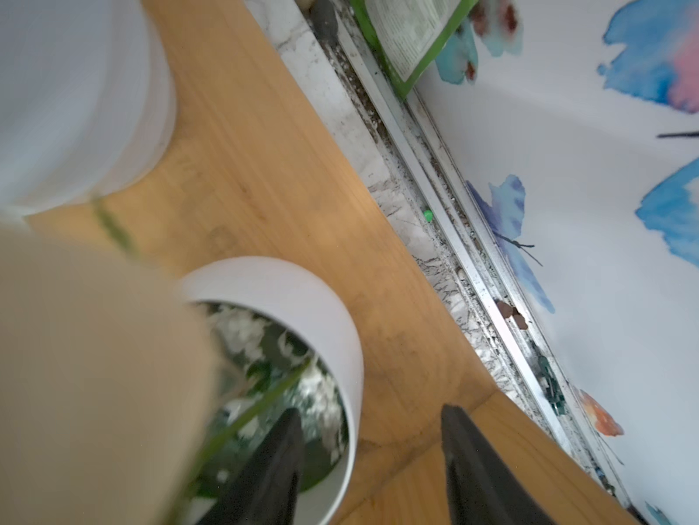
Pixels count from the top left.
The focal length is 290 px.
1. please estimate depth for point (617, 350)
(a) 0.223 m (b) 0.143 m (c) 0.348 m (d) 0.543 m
(a)
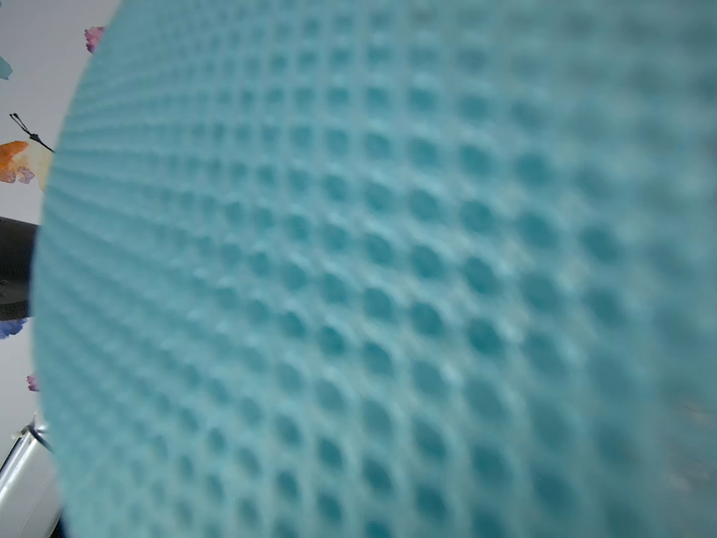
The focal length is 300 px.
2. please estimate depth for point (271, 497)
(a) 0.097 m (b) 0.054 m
(b)
